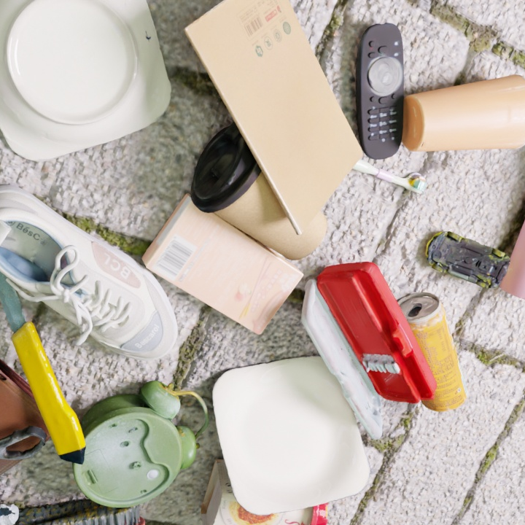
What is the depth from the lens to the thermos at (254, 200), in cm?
65.9
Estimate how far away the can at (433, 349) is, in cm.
80.9
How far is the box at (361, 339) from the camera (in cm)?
74.9
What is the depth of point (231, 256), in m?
0.69
